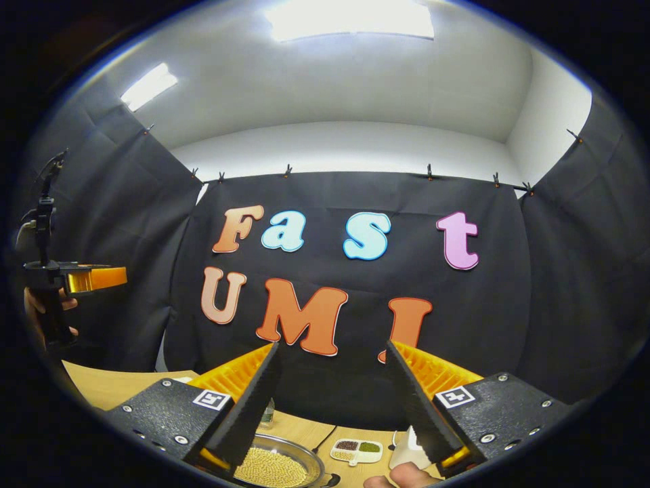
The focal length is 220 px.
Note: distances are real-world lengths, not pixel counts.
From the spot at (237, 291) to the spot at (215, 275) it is 151 millimeters.
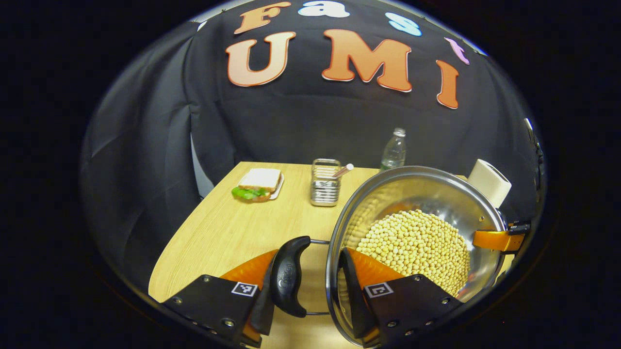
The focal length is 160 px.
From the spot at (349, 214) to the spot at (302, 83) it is 538 millimeters.
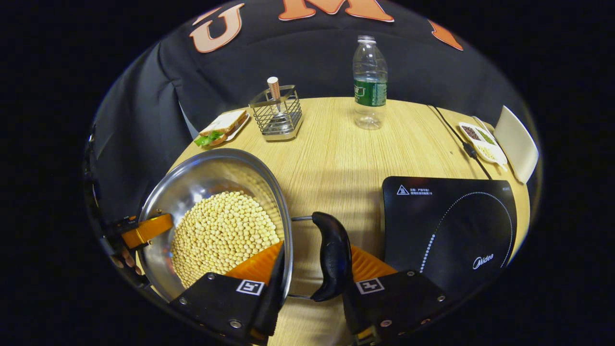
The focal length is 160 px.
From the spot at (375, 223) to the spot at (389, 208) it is 41 millimeters.
